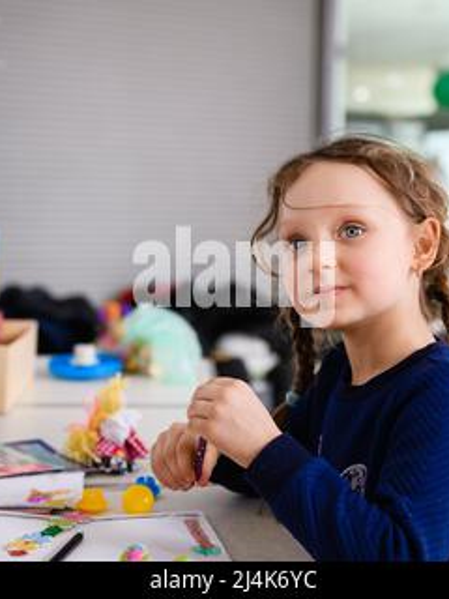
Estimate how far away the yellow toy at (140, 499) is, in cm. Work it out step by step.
Edge pixels: (121, 499), (155, 499)
Real span ≈ 4.0 cm
Span in pixels = 155 − 121 = 34 px
Focal length ≈ 870 px
Distance = focal length × real span / span in pixels = 870 × 4.0 / 34 = 102.4 cm
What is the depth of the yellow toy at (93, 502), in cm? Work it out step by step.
Edge pixels: (76, 504), (107, 504)
Real span ≈ 3.6 cm
Span in pixels = 107 − 76 = 31 px
Distance = focal length × real span / span in pixels = 870 × 3.6 / 31 = 101.0 cm
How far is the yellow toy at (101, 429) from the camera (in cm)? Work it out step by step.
Edge pixels: (119, 375), (119, 472)
Real span ≈ 13.3 cm
Span in pixels = 472 − 375 = 97 px
Distance = focal length × real span / span in pixels = 870 × 13.3 / 97 = 119.3 cm
